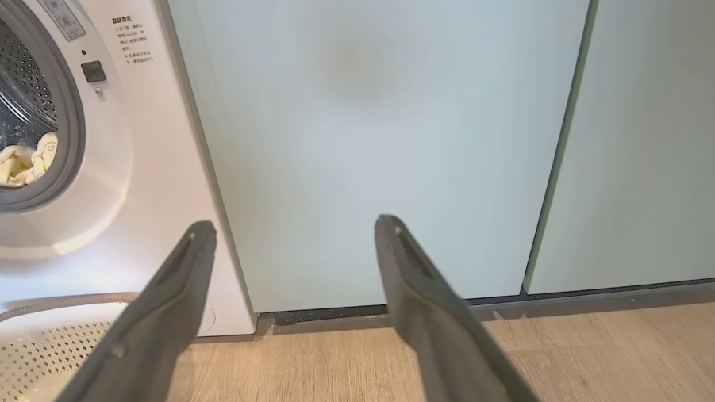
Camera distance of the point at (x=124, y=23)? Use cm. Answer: 34.2 cm
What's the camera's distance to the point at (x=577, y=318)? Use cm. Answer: 72.0 cm
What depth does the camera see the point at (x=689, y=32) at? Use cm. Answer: 43.6 cm
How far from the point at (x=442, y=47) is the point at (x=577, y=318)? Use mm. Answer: 550 mm
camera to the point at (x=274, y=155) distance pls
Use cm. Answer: 45.3 cm
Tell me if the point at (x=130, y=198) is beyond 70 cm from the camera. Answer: no
